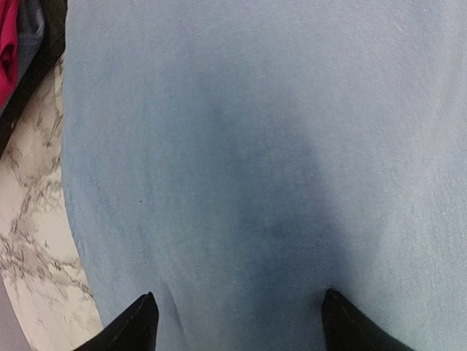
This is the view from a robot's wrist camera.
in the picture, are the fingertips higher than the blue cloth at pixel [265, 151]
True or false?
false
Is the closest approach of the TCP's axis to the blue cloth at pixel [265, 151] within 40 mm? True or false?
false
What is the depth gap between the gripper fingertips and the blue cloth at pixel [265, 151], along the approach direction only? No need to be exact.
0.04 m
